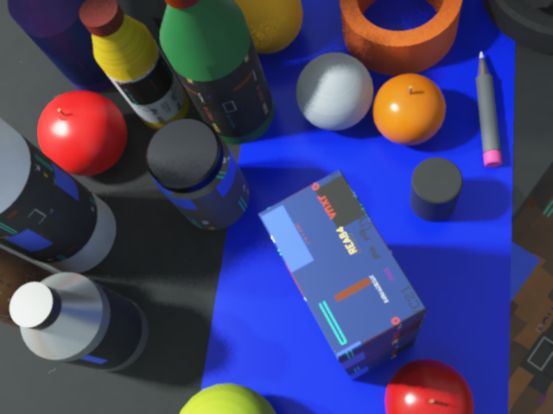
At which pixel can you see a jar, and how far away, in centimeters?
(198, 173), 46.5 centimeters

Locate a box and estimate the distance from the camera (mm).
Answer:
[346, 273], 360 mm

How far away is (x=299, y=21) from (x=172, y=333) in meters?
0.301

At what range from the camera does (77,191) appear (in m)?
0.509

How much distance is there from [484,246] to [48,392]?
0.385 metres

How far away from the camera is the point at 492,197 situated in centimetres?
53.2

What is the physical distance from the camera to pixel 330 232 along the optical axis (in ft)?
1.214

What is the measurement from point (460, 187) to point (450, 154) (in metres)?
0.070

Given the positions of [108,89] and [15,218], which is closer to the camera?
[15,218]

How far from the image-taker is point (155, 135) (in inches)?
18.96

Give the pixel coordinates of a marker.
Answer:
(487, 116)

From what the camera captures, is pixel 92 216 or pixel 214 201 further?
pixel 92 216

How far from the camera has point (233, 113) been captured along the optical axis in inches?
20.89

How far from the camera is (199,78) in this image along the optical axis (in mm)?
478

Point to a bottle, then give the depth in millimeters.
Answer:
[134,63], 504 millimeters

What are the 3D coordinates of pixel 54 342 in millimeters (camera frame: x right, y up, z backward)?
(-153, -94, -437)

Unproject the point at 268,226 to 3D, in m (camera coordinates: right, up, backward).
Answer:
(-0.005, -0.012, -0.377)

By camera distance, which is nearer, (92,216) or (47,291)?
(47,291)

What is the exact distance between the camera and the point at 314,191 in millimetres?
380

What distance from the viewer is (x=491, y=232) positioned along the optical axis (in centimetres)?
52.2

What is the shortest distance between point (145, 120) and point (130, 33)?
0.116m
